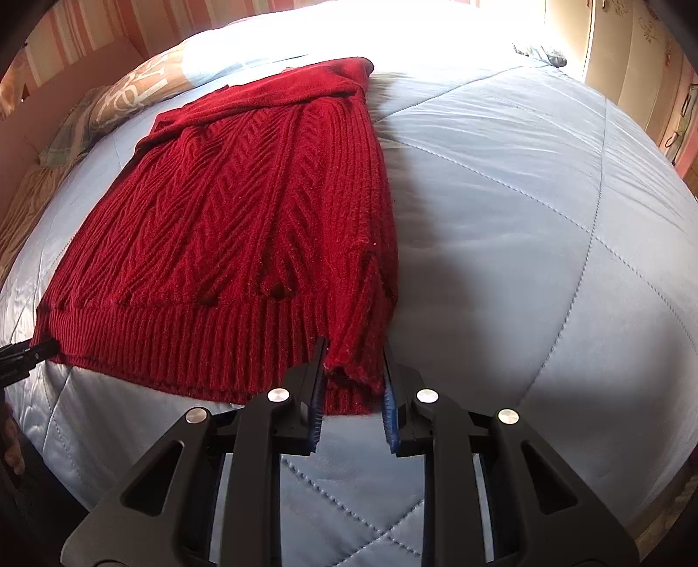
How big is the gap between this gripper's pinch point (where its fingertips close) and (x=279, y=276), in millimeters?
60

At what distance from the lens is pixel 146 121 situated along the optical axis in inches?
19.57

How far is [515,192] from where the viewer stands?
174mm

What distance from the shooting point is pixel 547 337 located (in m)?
0.115

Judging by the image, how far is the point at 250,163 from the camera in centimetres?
21.9

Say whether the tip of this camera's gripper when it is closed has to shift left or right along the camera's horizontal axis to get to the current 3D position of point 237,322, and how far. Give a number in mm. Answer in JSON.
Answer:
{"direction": "left", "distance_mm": 63}

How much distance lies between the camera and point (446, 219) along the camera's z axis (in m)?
0.167

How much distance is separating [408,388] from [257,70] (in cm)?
77.0

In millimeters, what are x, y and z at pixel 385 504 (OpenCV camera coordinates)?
(17, 103, 90)

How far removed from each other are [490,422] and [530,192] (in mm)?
188

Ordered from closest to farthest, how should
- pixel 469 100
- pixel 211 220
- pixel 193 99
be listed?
pixel 211 220 → pixel 469 100 → pixel 193 99

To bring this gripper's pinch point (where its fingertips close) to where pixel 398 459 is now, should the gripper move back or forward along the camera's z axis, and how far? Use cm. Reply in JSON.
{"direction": "back", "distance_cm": 2.9}

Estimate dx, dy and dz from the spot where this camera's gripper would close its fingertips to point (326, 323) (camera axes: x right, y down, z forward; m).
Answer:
(-0.012, -0.014, 0.004)

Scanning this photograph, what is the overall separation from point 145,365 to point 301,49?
799 mm

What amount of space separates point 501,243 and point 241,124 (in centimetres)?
31.8

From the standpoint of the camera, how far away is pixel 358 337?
0.107 meters

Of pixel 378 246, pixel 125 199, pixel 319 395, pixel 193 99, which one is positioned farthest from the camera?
pixel 193 99

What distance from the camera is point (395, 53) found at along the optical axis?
1.488ft

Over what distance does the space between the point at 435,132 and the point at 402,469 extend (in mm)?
277

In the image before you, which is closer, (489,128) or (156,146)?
(489,128)

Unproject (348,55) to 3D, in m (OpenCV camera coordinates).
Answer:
(-0.001, -0.534, 0.479)

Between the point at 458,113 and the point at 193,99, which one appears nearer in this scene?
the point at 458,113

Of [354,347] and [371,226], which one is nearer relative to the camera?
[354,347]

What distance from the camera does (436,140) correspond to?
22.4 centimetres

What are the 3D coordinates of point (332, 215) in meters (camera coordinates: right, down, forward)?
(-0.010, -0.038, 0.160)

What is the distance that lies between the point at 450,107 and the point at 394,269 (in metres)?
0.268

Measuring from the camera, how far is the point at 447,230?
161 mm
